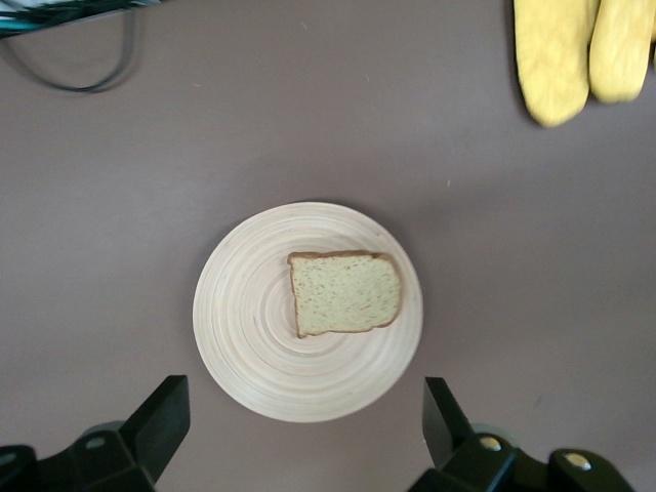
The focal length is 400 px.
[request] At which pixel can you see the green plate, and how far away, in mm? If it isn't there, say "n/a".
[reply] n/a
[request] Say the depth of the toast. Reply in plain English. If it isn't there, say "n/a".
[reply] The distance from the camera to the toast is 524 mm.
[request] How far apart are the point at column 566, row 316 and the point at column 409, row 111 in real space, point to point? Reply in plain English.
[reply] The distance separating the point at column 566, row 316 and the point at column 409, row 111 is roughly 388 mm.
